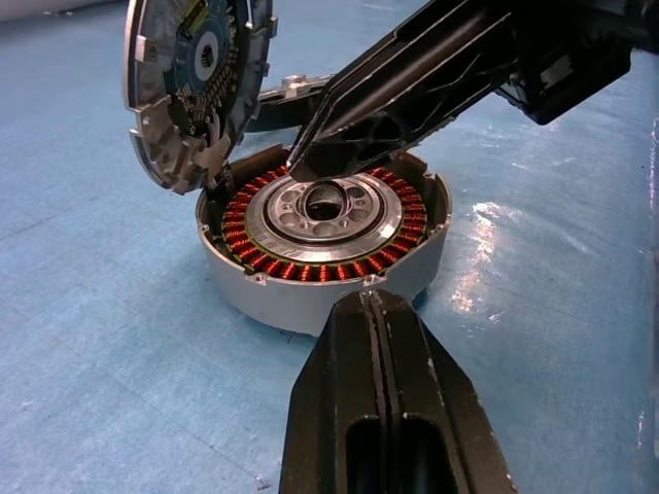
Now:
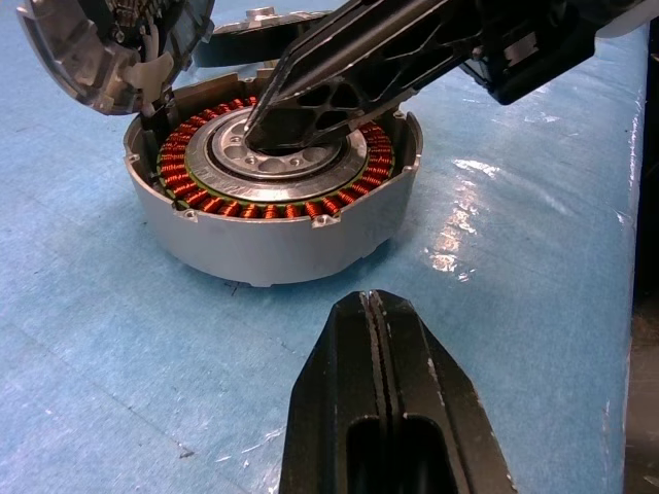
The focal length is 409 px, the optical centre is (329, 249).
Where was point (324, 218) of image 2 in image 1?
[372, 277]
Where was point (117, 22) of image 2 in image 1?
[190, 118]
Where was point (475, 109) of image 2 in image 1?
[494, 154]
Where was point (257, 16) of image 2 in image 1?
[292, 85]
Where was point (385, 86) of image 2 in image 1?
moved
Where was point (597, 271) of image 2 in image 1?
[621, 307]
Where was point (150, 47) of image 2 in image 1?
[213, 133]
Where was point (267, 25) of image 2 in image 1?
[301, 94]
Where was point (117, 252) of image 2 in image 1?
[187, 307]
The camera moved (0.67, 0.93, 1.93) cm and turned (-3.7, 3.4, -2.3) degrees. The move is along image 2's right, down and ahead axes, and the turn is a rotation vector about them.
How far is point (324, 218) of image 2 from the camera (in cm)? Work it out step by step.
Match in image 1: (372, 277)
Lens distortion: small
With the camera's turn undone = (372, 277) rotated by (3.7, -3.4, 2.3) degrees = (347, 252)
Shift in y = 252 - 218 = 34 px
Pixels from centre = 252 - 249 = 3 px
Depth = (focal length * move down - pixels from centre * move ahead) / shift = (409 * 0.93 - 3 * 1.93) / 34 = (380.37 - 5.79) / 34 = 374.58 / 34 = 11.0 cm
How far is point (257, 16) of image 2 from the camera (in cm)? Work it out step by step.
Match in image 1: (292, 85)
Lens distortion: small
With the camera's turn undone = (292, 85) rotated by (3.7, -3.4, 2.3) degrees = (273, 50)
Shift in y = 50 - 16 = 34 px
Pixels from centre = 50 - 249 = -199 px
Depth = (focal length * move down - pixels from centre * move ahead) / shift = (409 * 0.93 - (-199) * 1.93) / 34 = (380.37 - (-384.07)) / 34 = 764.44 / 34 = 22.5 cm
